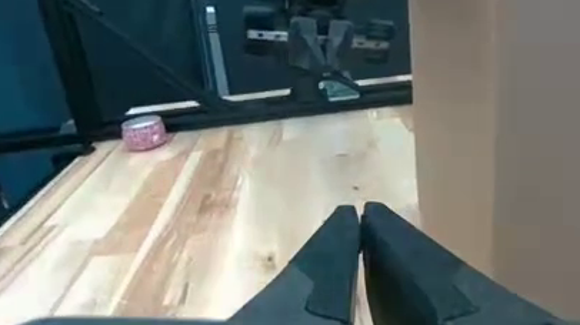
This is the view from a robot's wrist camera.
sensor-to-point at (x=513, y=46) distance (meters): 0.156
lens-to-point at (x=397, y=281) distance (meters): 0.076
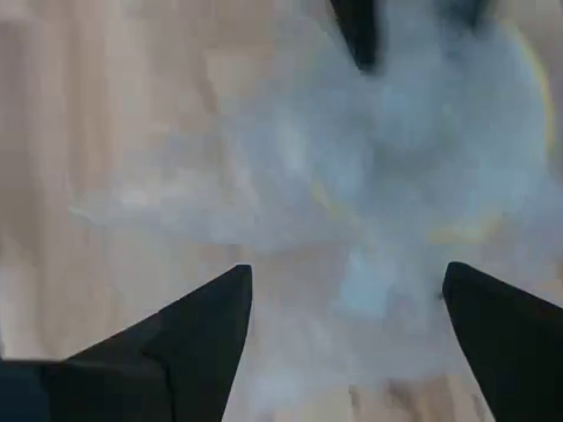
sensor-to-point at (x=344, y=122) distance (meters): 0.220
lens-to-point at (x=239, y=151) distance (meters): 0.222
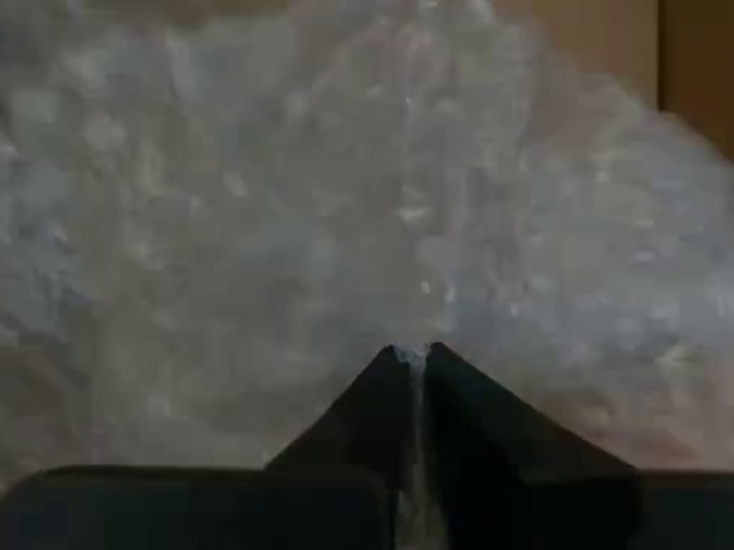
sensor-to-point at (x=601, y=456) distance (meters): 0.061
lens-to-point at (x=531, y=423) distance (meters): 0.068
